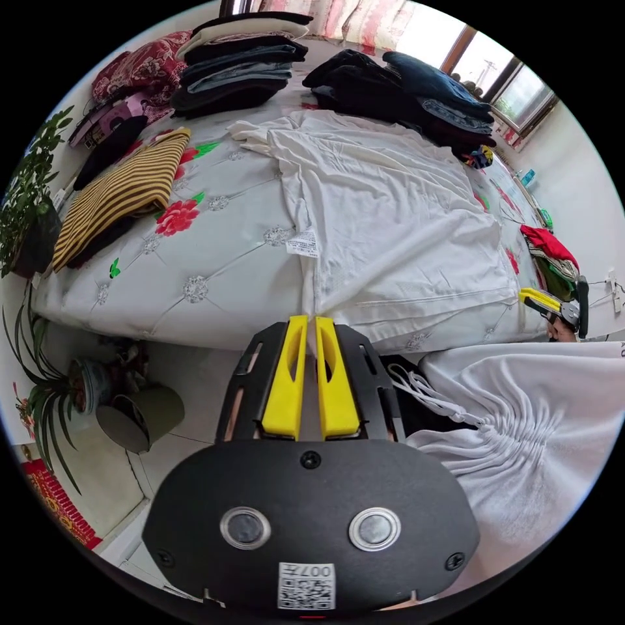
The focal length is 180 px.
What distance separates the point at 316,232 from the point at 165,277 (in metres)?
0.232

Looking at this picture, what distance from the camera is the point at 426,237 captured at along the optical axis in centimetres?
28.6

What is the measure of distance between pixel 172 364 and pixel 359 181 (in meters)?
1.303

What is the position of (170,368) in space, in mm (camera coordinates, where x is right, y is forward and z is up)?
(-916, 927, -327)

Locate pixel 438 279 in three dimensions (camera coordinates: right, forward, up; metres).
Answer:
(0.212, 0.265, 0.064)

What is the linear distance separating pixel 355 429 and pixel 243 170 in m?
0.416

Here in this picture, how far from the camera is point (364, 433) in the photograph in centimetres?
5.9

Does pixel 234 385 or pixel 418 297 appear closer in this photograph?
pixel 234 385

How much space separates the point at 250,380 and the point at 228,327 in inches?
6.59

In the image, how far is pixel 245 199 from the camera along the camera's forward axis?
0.845 feet

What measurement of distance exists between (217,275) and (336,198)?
234 mm

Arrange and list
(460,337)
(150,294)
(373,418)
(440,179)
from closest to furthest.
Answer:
(373,418), (150,294), (460,337), (440,179)

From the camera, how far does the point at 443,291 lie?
0.861 feet

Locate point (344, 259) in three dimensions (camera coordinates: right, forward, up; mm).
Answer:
(43, 247, 81)

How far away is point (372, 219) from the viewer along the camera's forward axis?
10.93 inches

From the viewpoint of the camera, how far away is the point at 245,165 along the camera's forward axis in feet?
0.903

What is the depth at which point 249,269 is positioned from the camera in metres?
0.228

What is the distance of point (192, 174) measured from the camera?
0.846ft

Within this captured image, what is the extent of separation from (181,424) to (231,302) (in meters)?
1.251

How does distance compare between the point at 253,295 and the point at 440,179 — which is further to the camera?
the point at 440,179

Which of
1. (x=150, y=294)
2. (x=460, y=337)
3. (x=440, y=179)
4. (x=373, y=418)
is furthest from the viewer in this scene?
(x=440, y=179)

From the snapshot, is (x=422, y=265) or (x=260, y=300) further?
(x=422, y=265)

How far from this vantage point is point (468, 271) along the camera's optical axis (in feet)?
0.917
